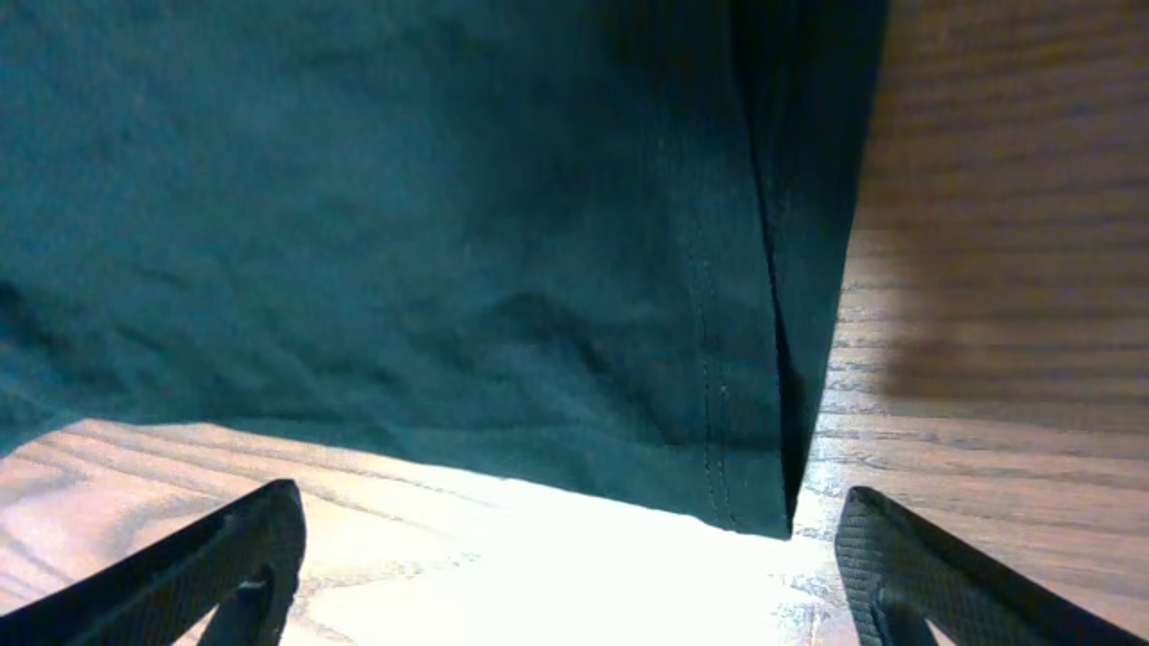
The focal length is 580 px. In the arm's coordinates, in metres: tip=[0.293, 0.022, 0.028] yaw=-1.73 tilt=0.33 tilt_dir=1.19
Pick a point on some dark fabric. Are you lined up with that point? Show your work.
Dark fabric: at (437, 232)
Spot straight below the gripper: (626, 418)
Offset right in the image ≈ -0.046 m
Offset up in the image ≈ 0.038 m
Image right, in the arm's axes = (cos(yaw), sin(yaw)) = (cos(-1.73), sin(-1.73)) = (-0.159, -0.987)
Image up, in the arm's axes = (-sin(yaw), cos(yaw)) = (0.987, -0.159)
Move = offset right × image right + offset up × image up = -0.046 × (-0.159, -0.987) + 0.038 × (0.987, -0.159) = (0.045, 0.039) m
Target = tip + move = (0.293, 0.022) + (0.045, 0.039) = (0.338, 0.061) m
Distance to move = √(0.045² + 0.039²) = 0.060 m
Lined up (within 0.02 m)? 0.060 ≥ 0.02, so no
